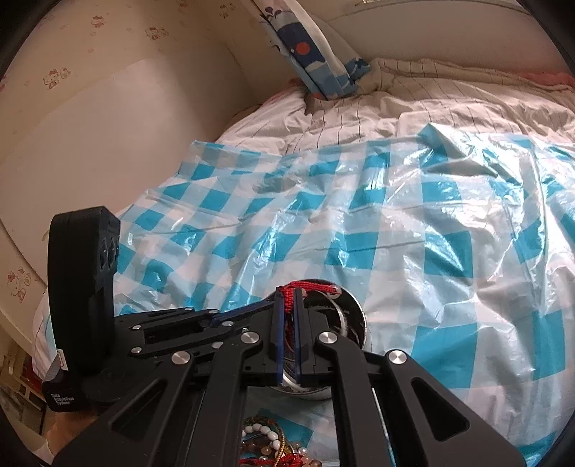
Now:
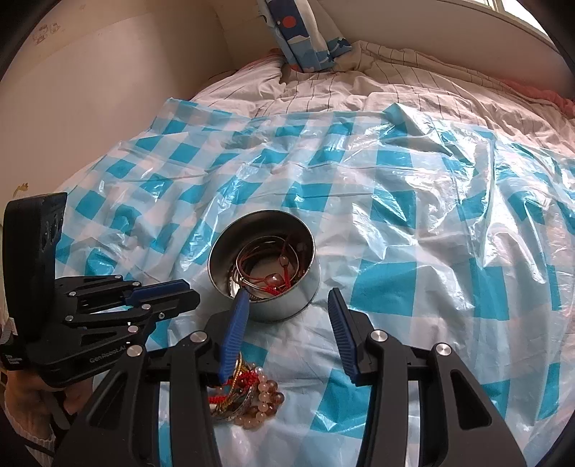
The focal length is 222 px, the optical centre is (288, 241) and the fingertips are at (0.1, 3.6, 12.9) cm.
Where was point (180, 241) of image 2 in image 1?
[216, 304]
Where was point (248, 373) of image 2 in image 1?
[291, 455]
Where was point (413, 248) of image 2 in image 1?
[472, 304]
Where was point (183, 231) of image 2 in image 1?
[218, 292]
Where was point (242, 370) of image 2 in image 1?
[285, 451]
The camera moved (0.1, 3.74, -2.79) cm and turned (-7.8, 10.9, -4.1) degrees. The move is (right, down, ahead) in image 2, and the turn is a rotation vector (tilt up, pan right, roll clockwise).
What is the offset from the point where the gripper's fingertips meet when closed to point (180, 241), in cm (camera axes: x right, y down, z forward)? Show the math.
Same point in image 1: (216, 304)
Lens distortion: too large to triangulate
Depth by eye ≈ 28.5 cm
Right of the camera ≈ -15.2 cm
Down from the camera ≈ 0.0 cm
From the fingertips = (right, down, depth) - fingertips = (-15.2, 0.0, 28.5) - (0.1, 3.6, 12.9) = (-15.3, -3.6, 15.6) cm
Between the fingers? no
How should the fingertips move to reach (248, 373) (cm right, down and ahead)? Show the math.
Same point in image 1: (291, 455)
Lens distortion: too large to triangulate
Depth by eye ≈ 15.1 cm
Right of the camera ≈ -3.2 cm
Down from the camera ≈ 10.5 cm
From the fingertips = (right, down, depth) - fingertips = (-3.2, 10.5, 15.1) - (0.1, 3.6, 12.9) = (-3.3, 6.9, 2.2) cm
Between the fingers? no
